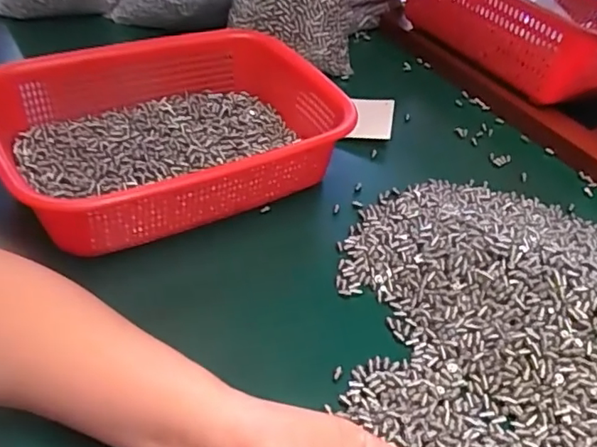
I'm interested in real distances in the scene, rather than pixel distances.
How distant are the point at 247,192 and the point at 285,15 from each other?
0.276 m

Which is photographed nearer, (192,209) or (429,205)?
(192,209)

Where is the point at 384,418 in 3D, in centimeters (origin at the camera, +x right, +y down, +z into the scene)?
(5.5, 12.4, 36.0)

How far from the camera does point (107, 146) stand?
0.528m

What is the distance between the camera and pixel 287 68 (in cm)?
57.7

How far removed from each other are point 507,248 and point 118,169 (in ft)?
1.095

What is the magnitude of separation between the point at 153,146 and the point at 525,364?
0.365m

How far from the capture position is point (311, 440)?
0.288 metres

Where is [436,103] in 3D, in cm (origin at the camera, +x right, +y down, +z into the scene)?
(16.5, -14.4, 67.8)

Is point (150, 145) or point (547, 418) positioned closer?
point (547, 418)

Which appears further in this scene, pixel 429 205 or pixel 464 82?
pixel 464 82

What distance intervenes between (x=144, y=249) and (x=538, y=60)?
1.532 ft

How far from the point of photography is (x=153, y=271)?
45.4 centimetres

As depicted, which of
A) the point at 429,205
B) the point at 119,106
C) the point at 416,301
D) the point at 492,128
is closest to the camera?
the point at 416,301

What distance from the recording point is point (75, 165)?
50.8cm

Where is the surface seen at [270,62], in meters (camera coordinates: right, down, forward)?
(-0.029, -0.167, 0.592)

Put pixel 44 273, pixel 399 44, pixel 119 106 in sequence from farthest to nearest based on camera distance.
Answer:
1. pixel 399 44
2. pixel 119 106
3. pixel 44 273

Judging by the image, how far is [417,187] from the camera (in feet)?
1.772

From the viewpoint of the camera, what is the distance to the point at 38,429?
33.0cm

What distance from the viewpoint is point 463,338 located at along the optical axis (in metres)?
0.407

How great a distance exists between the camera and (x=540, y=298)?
40.7 cm

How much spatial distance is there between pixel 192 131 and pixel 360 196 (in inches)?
6.78

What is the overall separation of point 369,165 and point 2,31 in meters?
0.530
